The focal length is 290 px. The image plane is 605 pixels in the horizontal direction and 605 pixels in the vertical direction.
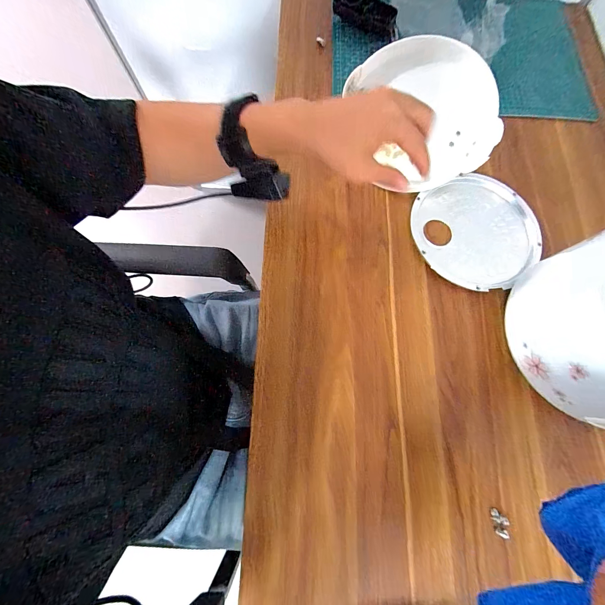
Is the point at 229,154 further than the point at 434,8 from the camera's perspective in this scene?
No

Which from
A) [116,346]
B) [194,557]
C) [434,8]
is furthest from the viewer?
[434,8]

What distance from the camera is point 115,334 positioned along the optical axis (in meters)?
0.369

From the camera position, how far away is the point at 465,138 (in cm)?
40.5

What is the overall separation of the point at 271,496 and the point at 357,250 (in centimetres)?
31.3

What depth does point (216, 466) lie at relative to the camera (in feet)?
1.424

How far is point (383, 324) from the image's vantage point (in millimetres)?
377

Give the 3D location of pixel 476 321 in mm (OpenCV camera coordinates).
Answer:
(225, 24, 376)

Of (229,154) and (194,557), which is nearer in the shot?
(229,154)

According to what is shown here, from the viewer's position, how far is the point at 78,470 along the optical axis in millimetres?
313

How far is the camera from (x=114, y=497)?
31.4cm

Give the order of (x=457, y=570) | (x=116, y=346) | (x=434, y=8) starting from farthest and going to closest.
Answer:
(x=434, y=8) → (x=116, y=346) → (x=457, y=570)

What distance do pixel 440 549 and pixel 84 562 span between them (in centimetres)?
34.9

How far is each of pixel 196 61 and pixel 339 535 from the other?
0.929 meters

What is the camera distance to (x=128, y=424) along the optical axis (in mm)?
360

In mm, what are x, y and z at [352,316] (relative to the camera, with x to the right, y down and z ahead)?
(66, 18, 378)

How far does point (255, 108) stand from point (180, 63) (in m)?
0.615

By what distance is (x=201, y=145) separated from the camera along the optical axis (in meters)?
0.327

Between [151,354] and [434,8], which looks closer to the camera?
[151,354]

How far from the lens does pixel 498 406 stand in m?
0.344

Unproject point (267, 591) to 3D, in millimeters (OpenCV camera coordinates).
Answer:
(-35, 288, 289)

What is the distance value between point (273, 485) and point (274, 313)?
0.631 feet

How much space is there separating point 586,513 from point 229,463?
0.413 m
